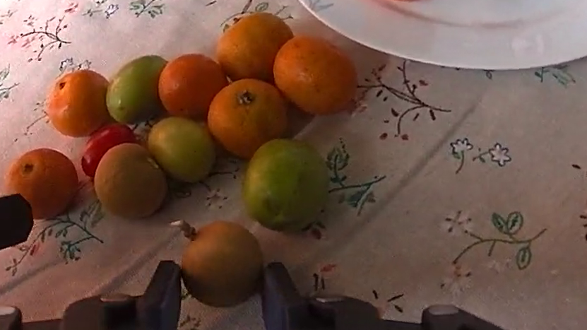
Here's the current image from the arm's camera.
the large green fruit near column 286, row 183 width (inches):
1.2
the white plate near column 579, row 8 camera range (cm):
18.8
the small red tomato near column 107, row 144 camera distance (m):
0.220
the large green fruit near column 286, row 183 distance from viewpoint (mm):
173
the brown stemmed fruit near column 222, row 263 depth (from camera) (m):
0.138
